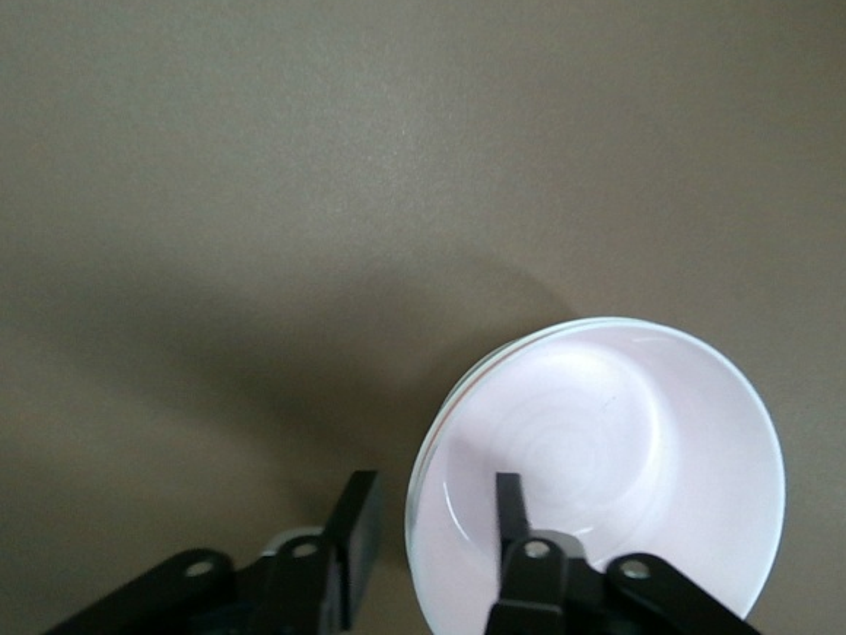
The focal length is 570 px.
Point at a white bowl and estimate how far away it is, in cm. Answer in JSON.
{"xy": [639, 441], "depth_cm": 20.9}
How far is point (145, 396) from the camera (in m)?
0.193
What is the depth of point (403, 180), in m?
0.200
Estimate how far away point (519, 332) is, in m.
0.213
